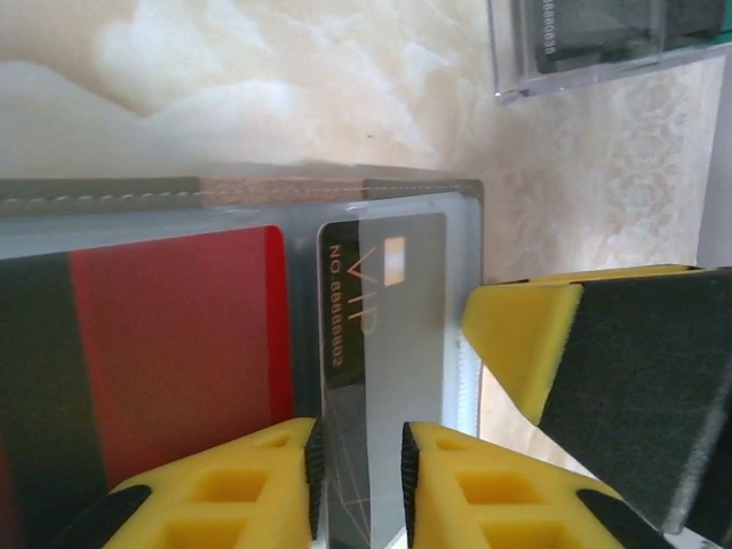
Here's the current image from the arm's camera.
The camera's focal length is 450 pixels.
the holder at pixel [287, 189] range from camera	10.0 cm
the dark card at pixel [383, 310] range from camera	11.4 cm
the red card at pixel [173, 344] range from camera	7.1 cm
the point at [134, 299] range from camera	6.6 cm
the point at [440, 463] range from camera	7.1 cm
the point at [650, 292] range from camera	9.6 cm
